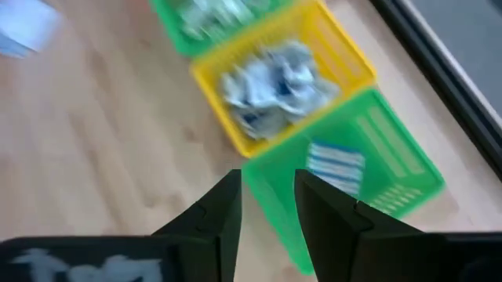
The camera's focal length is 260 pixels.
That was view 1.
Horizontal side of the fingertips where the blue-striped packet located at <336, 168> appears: right
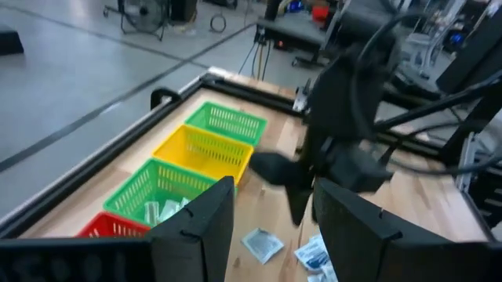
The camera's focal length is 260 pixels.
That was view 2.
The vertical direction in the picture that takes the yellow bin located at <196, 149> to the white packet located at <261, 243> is down.
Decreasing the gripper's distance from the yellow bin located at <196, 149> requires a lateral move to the left.
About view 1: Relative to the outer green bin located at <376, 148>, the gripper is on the left.
